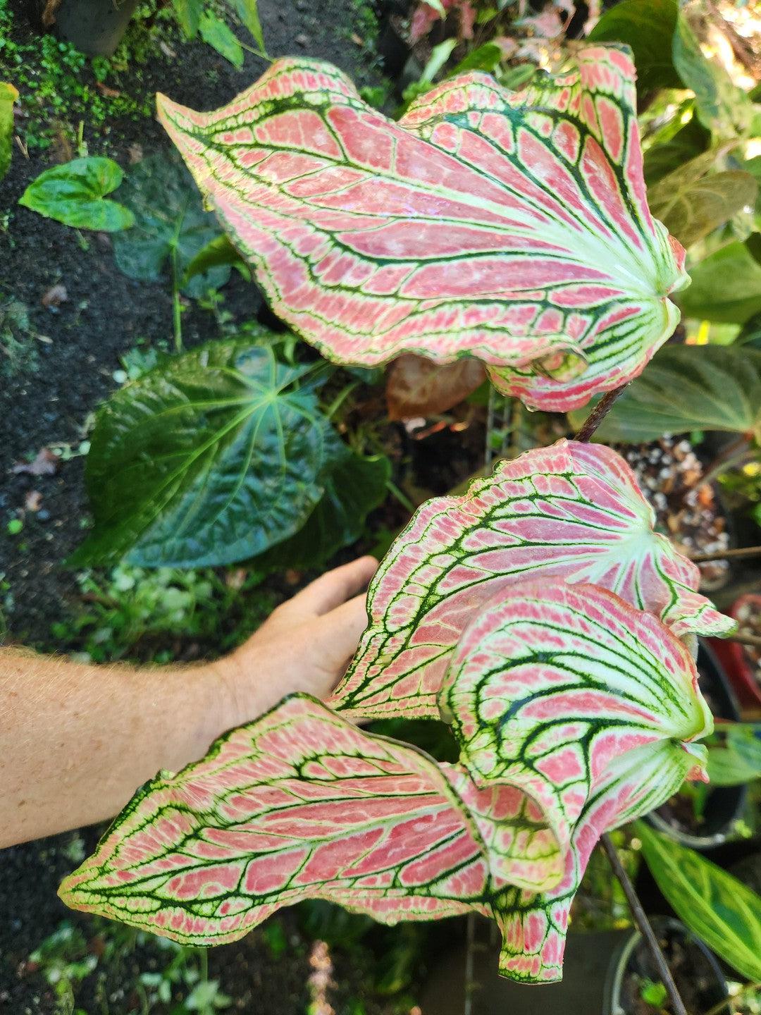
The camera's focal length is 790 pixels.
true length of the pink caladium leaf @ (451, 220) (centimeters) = 25.1
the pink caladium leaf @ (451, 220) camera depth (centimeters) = 37.0
